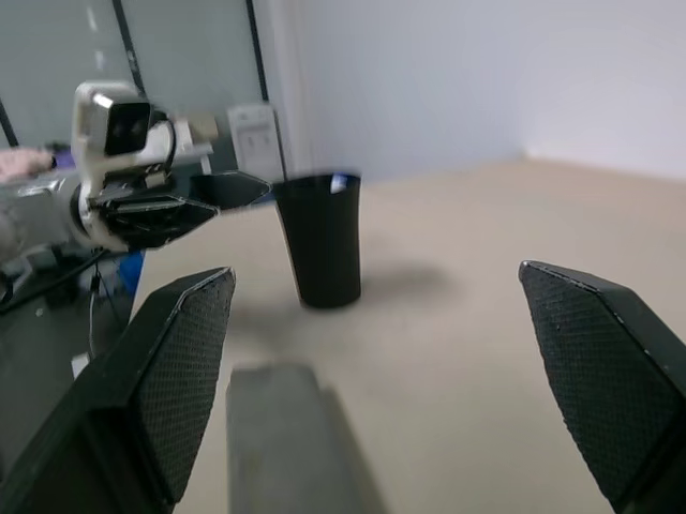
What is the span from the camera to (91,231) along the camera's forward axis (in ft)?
1.047

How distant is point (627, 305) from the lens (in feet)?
0.231

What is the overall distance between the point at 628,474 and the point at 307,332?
0.996 ft

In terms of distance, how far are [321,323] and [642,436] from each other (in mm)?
314

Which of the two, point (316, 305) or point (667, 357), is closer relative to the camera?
point (667, 357)

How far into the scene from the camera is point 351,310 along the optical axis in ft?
1.264

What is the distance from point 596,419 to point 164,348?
0.073 metres

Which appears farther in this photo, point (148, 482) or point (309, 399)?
point (309, 399)

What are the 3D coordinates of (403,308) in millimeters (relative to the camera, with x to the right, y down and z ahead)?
(57, 48, 376)

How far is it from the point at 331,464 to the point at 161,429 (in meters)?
0.155

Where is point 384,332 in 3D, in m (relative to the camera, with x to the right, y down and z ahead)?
(0.037, 0.063, 0.343)

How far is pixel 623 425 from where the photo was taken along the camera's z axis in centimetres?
6.6

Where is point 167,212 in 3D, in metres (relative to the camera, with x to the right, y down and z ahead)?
(-0.123, -0.030, 0.304)

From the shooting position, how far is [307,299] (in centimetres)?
38.6

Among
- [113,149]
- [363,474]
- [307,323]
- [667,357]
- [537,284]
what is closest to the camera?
[667,357]

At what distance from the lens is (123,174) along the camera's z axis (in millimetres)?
320

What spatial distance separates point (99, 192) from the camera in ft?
1.036

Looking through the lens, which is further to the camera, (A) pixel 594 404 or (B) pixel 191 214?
(B) pixel 191 214

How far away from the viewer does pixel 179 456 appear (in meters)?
0.069

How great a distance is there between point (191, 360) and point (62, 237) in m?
0.326

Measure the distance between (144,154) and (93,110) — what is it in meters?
0.057

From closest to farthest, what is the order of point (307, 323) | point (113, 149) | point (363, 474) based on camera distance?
point (363, 474), point (113, 149), point (307, 323)

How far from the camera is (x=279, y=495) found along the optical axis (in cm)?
18.0
